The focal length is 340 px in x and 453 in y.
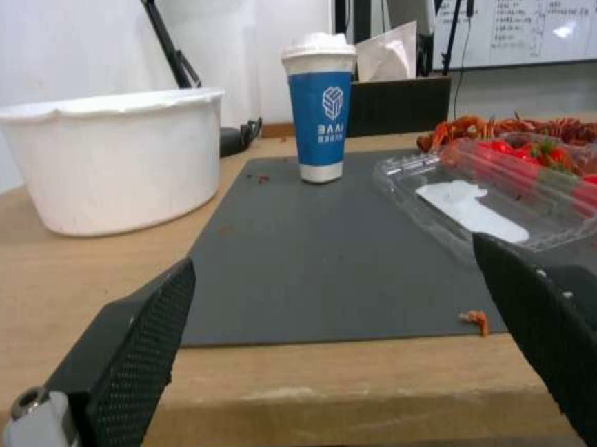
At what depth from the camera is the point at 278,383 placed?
0.156m

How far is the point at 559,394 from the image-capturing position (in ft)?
0.267

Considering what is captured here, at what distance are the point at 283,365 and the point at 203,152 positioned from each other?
0.241m

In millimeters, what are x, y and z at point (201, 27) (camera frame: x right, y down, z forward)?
(-208, -316, 723)

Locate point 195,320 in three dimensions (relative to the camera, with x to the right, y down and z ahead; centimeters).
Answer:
(-6.2, 4.4, 20.2)

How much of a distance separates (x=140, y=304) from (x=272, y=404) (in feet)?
0.267

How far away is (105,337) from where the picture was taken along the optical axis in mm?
80

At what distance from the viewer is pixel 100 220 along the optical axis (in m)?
0.315

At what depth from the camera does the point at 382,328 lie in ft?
0.600

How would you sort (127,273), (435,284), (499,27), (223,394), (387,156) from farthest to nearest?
(499,27) → (387,156) → (127,273) → (435,284) → (223,394)

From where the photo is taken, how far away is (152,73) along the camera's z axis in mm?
748

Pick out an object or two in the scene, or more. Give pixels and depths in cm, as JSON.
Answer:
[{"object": "white blue-logo paper cup", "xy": [319, 107], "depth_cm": 38.1}, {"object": "pale round bowl", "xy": [110, 162], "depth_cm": 29.7}]

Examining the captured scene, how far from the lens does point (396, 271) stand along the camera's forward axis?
0.760 feet

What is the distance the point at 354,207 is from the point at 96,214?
246 millimetres

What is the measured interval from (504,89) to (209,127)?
284.4 centimetres

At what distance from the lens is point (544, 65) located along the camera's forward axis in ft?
7.667

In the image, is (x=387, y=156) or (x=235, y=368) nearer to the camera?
(x=235, y=368)

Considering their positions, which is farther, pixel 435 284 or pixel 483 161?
pixel 483 161
